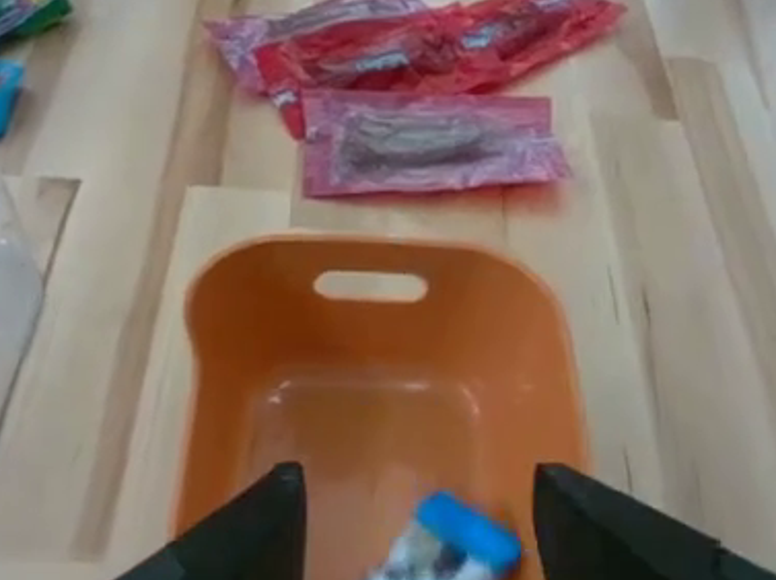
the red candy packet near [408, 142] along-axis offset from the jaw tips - 20 centimeters.
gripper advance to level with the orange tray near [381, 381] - 12 centimeters.
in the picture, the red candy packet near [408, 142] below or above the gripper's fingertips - Above.
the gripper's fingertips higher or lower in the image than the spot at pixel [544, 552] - Higher.
